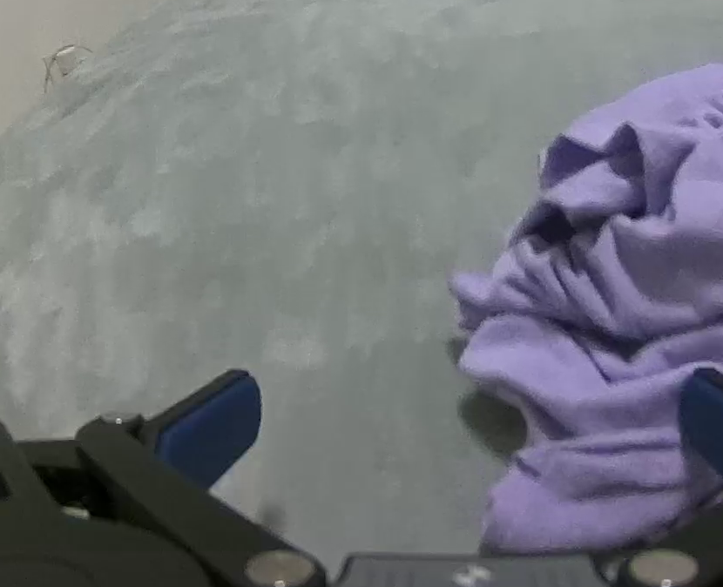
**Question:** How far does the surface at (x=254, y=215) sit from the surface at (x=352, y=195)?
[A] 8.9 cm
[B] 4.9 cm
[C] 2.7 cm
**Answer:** B

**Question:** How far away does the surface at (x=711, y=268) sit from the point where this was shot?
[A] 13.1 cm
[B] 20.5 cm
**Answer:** A

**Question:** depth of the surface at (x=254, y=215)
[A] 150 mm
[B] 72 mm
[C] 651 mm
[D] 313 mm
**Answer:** D

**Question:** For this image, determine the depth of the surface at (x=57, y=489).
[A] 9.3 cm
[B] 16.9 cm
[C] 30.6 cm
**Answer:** A

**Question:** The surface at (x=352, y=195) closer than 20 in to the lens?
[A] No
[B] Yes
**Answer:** B

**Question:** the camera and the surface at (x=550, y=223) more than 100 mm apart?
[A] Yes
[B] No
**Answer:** A

